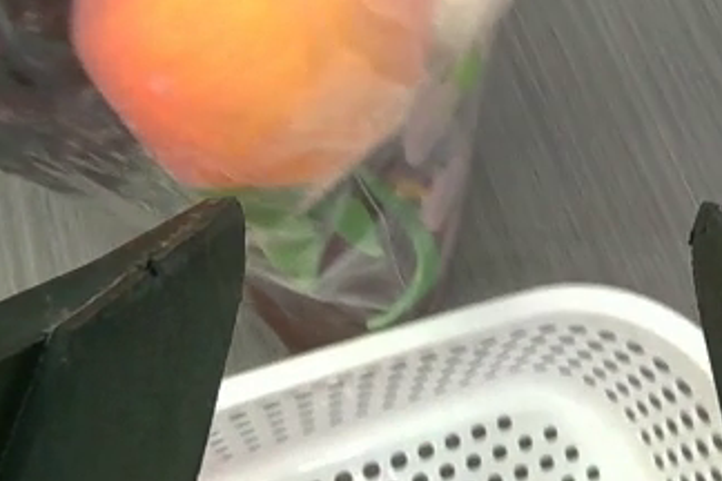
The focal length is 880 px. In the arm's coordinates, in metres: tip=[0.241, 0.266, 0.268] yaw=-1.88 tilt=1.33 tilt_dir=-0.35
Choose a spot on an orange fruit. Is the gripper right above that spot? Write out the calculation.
Orange fruit: pixel (250, 12)
Going straight down, the gripper lands at: (370, 406)
Offset right in the picture ≈ -0.041 m
Offset up in the picture ≈ 0.048 m
Picture right, in the arm's axes = (cos(yaw), sin(yaw)) = (cos(-1.88), sin(-1.88)) = (-0.304, -0.953)
Picture up, in the arm's axes = (-sin(yaw), cos(yaw)) = (0.953, -0.304)
Move = offset right × picture right + offset up × picture up = -0.041 × (-0.304, -0.953) + 0.048 × (0.953, -0.304) = (0.058, 0.024) m
New position = tip + move = (0.241, 0.266) + (0.058, 0.024) = (0.299, 0.290) m
Length of the move = √(0.058² + 0.024²) = 0.063 m
Lined up (within 0.02 m)? 0.063 ≥ 0.02, so no
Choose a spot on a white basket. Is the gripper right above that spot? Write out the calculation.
White basket: pixel (513, 457)
Going straight down, the gripper lands at: (370, 406)
Offset right in the picture ≈ 0.064 m
Offset up in the picture ≈ -0.015 m
Picture right, in the arm's axes = (cos(yaw), sin(yaw)) = (cos(-1.88), sin(-1.88)) = (-0.304, -0.953)
Picture up, in the arm's axes = (-sin(yaw), cos(yaw)) = (0.953, -0.304)
Move = offset right × picture right + offset up × picture up = 0.064 × (-0.304, -0.953) + (-0.015) × (0.953, -0.304) = (-0.034, -0.056) m
New position = tip + move = (0.241, 0.266) + (-0.034, -0.056) = (0.207, 0.210) m
Length of the move = √((-0.034)² + (-0.056)²) = 0.066 m
Lined up (within 0.02 m)? 0.066 ≥ 0.02, so no
